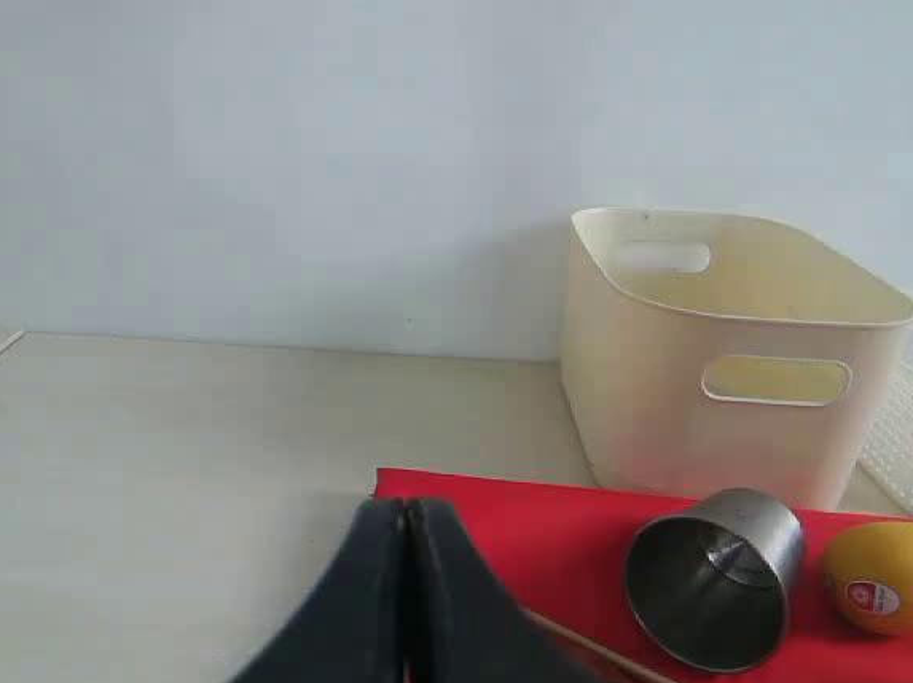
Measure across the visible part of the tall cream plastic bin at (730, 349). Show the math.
True size ≈ 22.6 cm
Edges: (562, 341), (887, 372)
Apparent size = sqrt((887 - 562)^2 + (372 - 341)^2) = 326 px
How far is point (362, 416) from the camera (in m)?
0.589
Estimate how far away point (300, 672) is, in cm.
7.1
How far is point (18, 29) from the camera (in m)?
0.590
